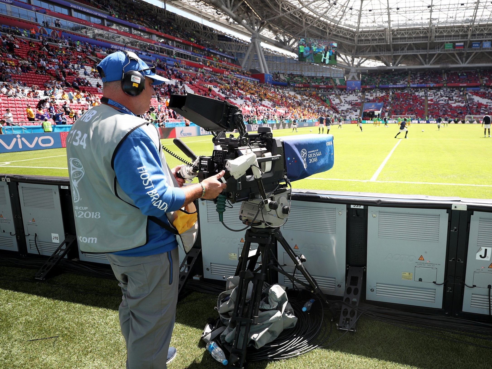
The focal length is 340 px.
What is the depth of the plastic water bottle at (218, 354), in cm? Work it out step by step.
Edges: (209, 342), (226, 365)
Physical span ≈ 22.9 cm
Span in pixels = √((226 − 209)² + (365 − 342)²) = 29 px
Depth = focal length × physical span / span in pixels = 340 × 22.9 / 29 = 268.5 cm
